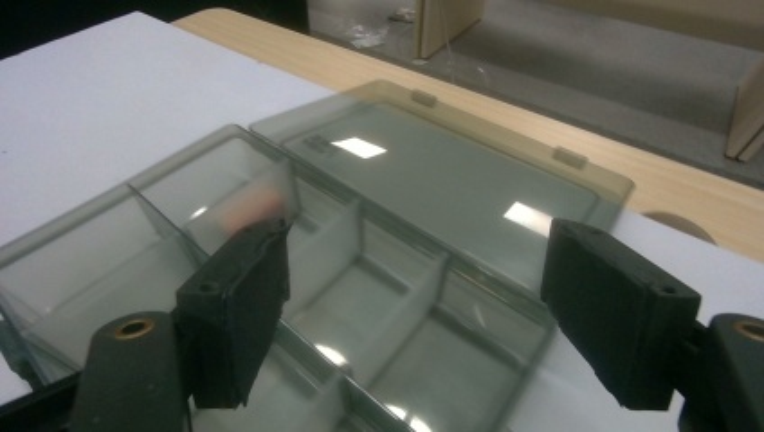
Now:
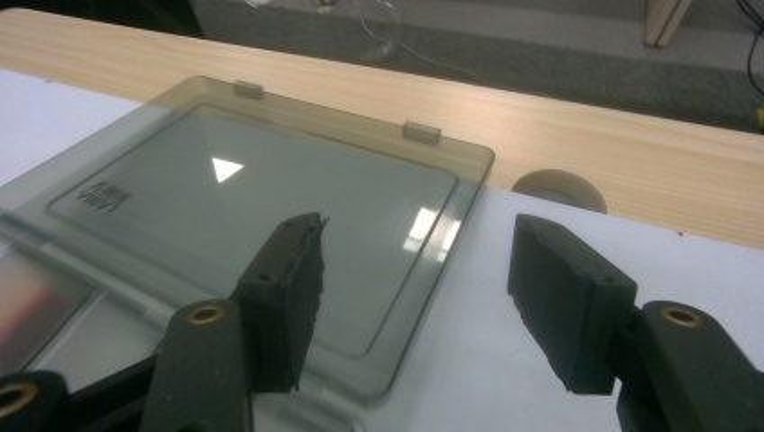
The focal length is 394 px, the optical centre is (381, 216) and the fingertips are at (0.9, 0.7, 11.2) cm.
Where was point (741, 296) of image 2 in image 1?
out of view
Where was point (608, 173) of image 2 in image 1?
[718, 223]
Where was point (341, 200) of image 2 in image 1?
[500, 193]
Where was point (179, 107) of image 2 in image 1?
[365, 99]
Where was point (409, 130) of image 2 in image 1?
[561, 153]
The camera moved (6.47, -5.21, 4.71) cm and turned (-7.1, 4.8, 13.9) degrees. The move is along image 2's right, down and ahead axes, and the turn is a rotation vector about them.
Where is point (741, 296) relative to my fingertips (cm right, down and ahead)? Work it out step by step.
Match in image 1: out of view, so can't triangulate
Estimated depth ≈ 15.5 cm
Right of the camera = (x − centre x) × depth / focal length = (741 − 381) × 15.5 / 394 = 14.2 cm
Down from the camera = (y − centre y) × depth / focal length = (296 − 216) × 15.5 / 394 = 3.1 cm
From the fingertips = (right, down, depth) − fingertips = (14.2, 3.1, 15.5) − (0.9, 0.7, 11.2) = (13.3, 2.4, 4.3) cm
If I closed now, would that point be between the fingertips? no
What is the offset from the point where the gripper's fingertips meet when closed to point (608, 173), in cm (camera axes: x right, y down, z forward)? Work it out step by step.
Match in image 1: (718, 223)
Lens distortion: small
Without the rotation = (718, 223) rotated by (7.1, -4.8, -13.9) degrees = (657, 102)
Disparity in y = 102 − 173 = -71 px
Pixels from centre = 102 − 216 = -114 px
Depth = (focal length × move down − pixels from centre × move ahead) / disparity = (394 × (-5.21) − (-114) × 4.71) / (-71) = (-2052.74 − (-536.94)) / (-71) = -1515.8 / (-71) = 21.3 cm
Right of the camera = (x − centre x) × depth / focal length = (608 − 381) × 21.3 / 394 = 12.3 cm
Down from the camera = (y − centre y) × depth / focal length = (173 − 216) × 21.3 / 394 = -2.3 cm
From the fingertips = (right, down, depth) − fingertips = (12.3, -2.3, 21.3) − (0.9, 0.7, 11.2) = (11.4, -3.0, 10.1) cm
If I closed now, would that point be between the fingertips? no
